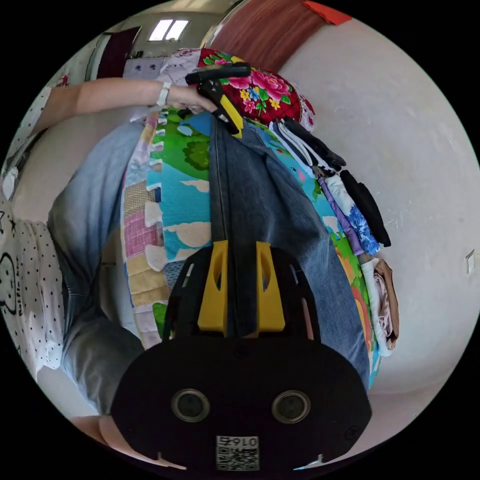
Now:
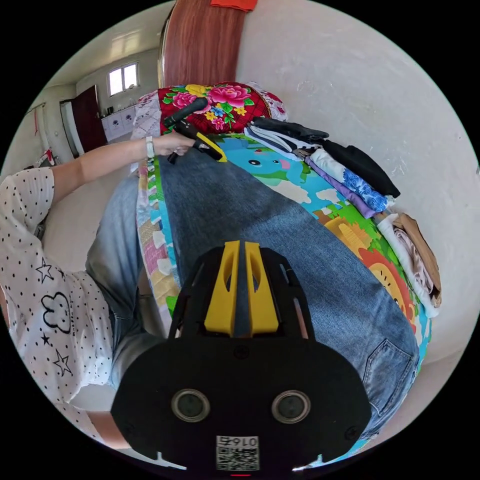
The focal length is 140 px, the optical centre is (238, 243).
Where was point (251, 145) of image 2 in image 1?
[273, 142]
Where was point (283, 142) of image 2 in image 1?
[307, 154]
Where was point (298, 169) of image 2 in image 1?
[311, 185]
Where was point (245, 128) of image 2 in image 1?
[272, 123]
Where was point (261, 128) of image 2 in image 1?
[289, 130]
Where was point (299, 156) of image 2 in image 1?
[315, 173]
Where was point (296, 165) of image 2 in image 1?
[310, 181]
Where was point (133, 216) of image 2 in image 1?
[121, 170]
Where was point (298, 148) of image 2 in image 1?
[318, 165]
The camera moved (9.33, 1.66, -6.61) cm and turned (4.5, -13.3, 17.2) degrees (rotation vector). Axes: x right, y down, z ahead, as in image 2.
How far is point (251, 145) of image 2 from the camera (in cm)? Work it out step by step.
Match in image 1: (273, 142)
Lens distortion: too large to triangulate
Depth by eye ≈ 68.3 cm
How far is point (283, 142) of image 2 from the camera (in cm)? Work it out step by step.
Match in image 1: (307, 154)
Lens distortion: too large to triangulate
Depth by eye ≈ 58.9 cm
